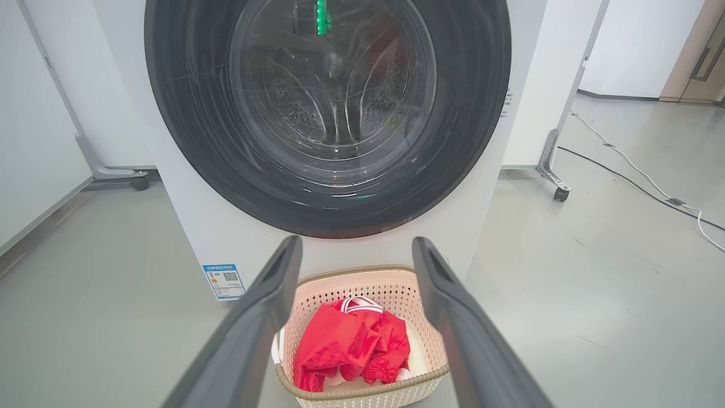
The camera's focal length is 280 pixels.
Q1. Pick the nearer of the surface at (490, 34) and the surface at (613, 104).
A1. Out of the surface at (490, 34) and the surface at (613, 104), closest to the camera is the surface at (490, 34).

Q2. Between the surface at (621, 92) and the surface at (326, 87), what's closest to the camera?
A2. Depth-wise, of the surface at (621, 92) and the surface at (326, 87), the nearer is the surface at (326, 87).

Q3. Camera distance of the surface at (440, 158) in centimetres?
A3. The camera sees the surface at (440, 158) at a depth of 42.0 centimetres.

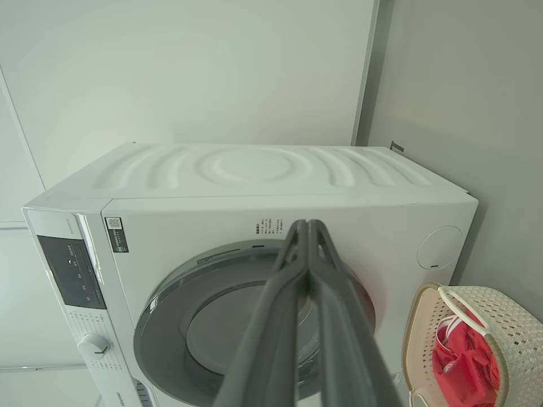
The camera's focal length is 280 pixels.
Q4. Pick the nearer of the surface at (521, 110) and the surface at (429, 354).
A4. Out of the surface at (521, 110) and the surface at (429, 354), closest to the camera is the surface at (521, 110).

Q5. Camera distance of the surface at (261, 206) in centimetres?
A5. The camera sees the surface at (261, 206) at a depth of 37.2 centimetres.

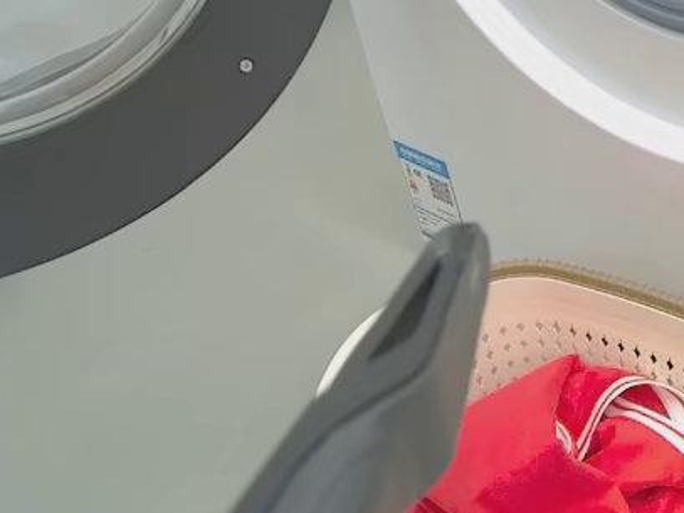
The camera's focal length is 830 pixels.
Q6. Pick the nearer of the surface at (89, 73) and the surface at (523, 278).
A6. Out of the surface at (89, 73) and the surface at (523, 278), closest to the camera is the surface at (89, 73).

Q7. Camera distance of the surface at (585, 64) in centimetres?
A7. The camera sees the surface at (585, 64) at a depth of 48.8 centimetres.

